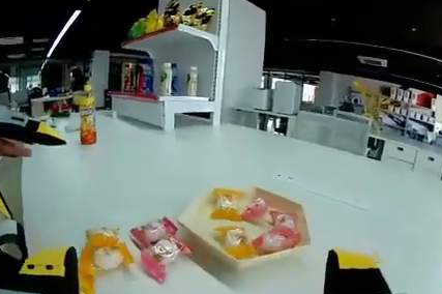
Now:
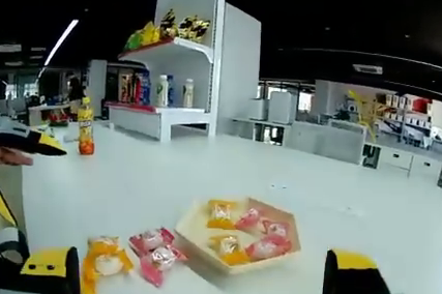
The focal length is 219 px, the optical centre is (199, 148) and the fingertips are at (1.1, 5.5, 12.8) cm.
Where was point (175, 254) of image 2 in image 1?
[178, 247]
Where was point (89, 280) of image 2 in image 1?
[88, 275]
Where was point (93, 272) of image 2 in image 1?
[92, 267]
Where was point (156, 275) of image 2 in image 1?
[158, 270]
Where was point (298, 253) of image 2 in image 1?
[307, 246]
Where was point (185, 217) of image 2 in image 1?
[189, 208]
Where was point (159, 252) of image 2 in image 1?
[162, 244]
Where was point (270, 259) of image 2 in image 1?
[279, 252]
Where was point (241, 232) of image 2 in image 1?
[248, 223]
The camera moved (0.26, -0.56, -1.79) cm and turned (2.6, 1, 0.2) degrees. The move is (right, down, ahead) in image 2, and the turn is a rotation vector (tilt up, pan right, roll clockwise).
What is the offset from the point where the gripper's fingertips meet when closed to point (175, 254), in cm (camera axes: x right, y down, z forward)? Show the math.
In image 1: (178, 247)
Lens distortion: too large to triangulate
Depth by eye ≈ 27.4 cm
Right of the camera ≈ -3.4 cm
Down from the camera ≈ 14.6 cm
From the fingertips = (right, down, depth) − fingertips = (-3.4, 14.6, 27.4) − (1.1, 5.5, 12.8) = (-4.5, 9.1, 14.6) cm
Between the fingers? no
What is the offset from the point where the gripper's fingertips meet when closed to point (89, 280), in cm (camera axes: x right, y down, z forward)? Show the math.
In image 1: (88, 275)
Lens distortion: too large to triangulate
Depth by eye ≈ 21.0 cm
Right of the camera ≈ -13.8 cm
Down from the camera ≈ 16.5 cm
From the fingertips = (right, down, depth) − fingertips = (-13.8, 16.5, 21.0) − (1.1, 5.5, 12.8) = (-14.9, 11.0, 8.2) cm
Between the fingers? no
